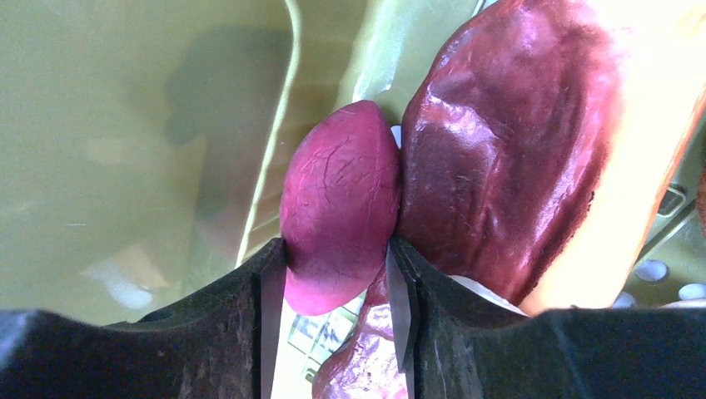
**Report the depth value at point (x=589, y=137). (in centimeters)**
9.8 cm

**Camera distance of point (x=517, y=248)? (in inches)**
4.5 in

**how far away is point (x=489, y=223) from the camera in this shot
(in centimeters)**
11.8 cm

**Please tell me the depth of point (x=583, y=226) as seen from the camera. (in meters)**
0.107 m

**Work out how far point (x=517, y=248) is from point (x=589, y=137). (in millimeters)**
38 mm

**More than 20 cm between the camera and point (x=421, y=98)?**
no

